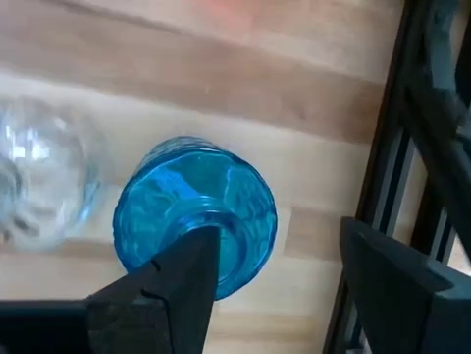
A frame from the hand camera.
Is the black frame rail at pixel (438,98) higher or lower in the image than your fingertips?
In the image, the black frame rail at pixel (438,98) appears higher than the fingertips.
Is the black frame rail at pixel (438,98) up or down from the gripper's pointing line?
Move the gripper up.
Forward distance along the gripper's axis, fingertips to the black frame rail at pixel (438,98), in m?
About 0.089 metres along the axis.
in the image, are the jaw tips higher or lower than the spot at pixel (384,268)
The jaw tips are higher in the image.
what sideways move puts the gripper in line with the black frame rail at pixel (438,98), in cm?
9.7 centimetres right, more or less.
